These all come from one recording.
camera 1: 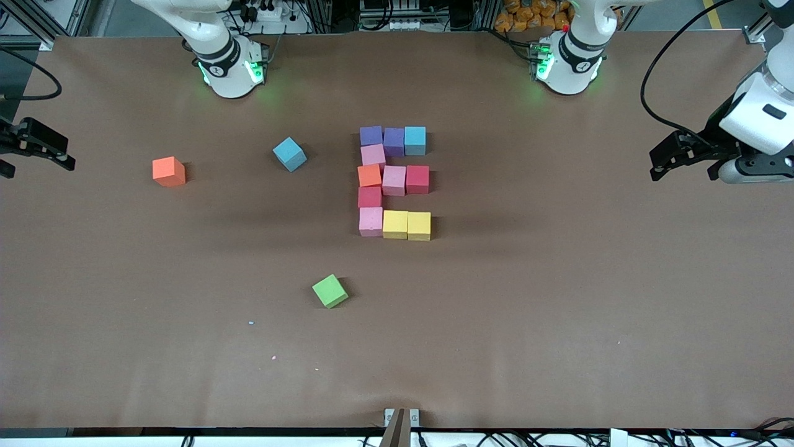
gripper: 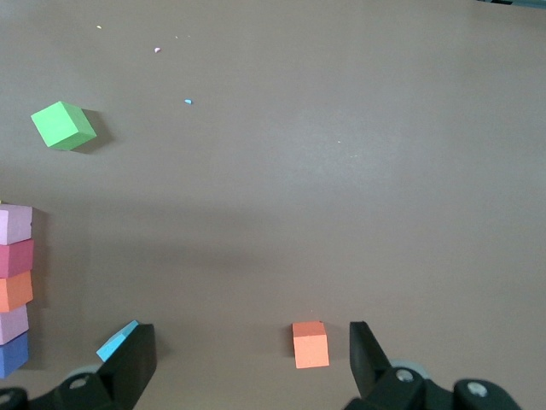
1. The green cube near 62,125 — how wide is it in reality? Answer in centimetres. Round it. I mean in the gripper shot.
8 centimeters
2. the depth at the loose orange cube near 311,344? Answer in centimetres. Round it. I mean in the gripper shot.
59 centimeters
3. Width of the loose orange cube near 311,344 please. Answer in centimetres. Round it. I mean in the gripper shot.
6 centimeters
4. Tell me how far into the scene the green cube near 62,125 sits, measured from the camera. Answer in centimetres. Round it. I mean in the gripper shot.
55 centimeters
